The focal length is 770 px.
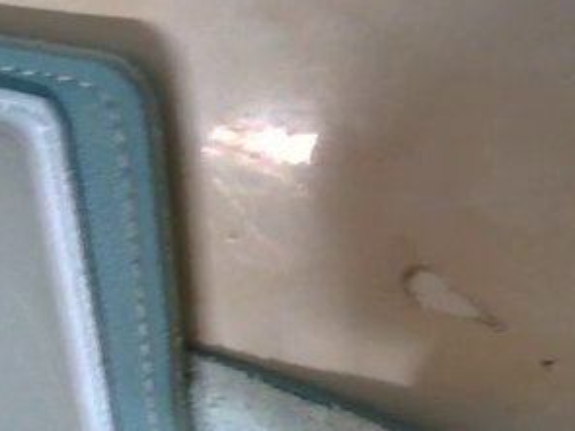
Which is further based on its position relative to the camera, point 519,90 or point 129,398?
point 129,398

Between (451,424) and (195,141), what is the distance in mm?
46

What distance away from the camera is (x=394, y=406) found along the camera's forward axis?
96 mm

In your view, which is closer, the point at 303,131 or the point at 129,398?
the point at 303,131

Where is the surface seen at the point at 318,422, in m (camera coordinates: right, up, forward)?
(0.004, -0.027, 0.099)

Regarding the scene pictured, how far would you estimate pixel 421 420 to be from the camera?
9.5 cm

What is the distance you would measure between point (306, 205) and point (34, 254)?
0.034 metres

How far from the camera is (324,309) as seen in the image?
0.092 m

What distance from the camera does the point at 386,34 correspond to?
7.1 cm

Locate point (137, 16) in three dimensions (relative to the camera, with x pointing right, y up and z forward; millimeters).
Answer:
(-16, 21, 81)

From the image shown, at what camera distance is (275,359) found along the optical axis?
3.92 inches

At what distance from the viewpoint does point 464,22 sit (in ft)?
0.221

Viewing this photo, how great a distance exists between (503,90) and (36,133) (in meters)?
0.049

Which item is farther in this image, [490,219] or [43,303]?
[43,303]

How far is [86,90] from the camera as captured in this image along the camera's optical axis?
0.082 meters

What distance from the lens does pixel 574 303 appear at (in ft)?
0.255

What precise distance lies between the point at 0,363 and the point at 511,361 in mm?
68

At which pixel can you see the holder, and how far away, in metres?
[137, 236], 0.088 metres
